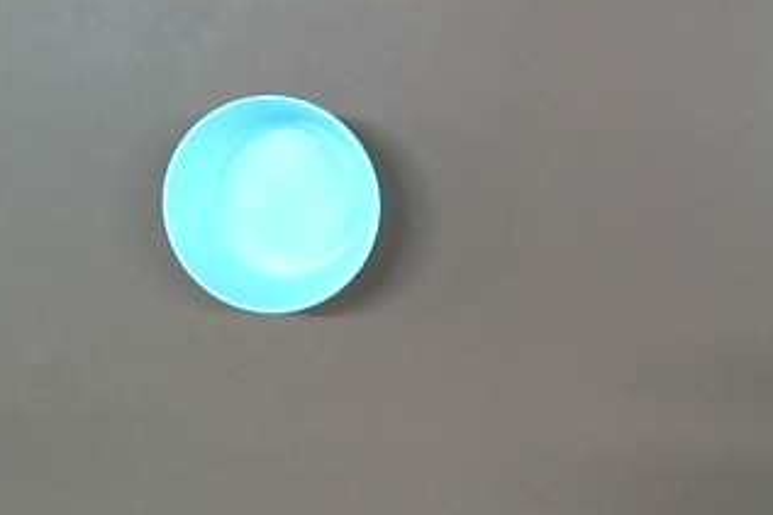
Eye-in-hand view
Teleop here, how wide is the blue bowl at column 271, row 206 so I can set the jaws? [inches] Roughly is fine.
It measures about 5 inches.
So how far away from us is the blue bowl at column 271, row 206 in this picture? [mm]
Roughly 558 millimetres from the viewpoint.
